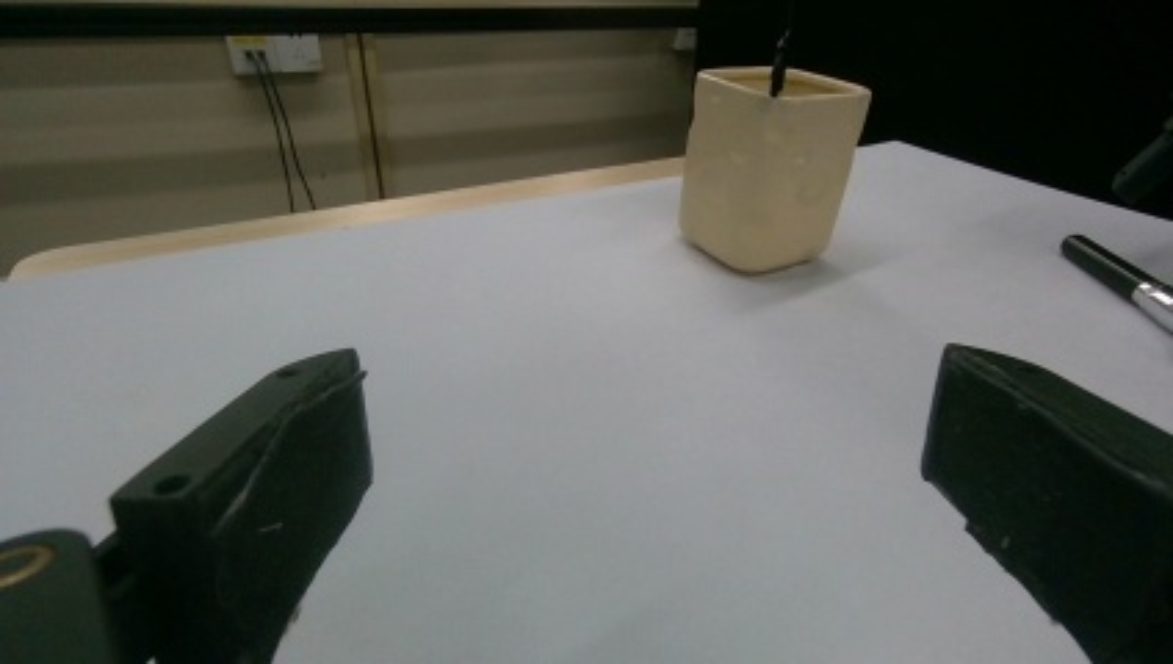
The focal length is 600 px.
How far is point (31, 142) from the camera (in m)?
1.093
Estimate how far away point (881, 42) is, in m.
1.107
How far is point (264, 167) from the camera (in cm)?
131.7
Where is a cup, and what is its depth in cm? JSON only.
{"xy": [770, 145], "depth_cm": 32.7}
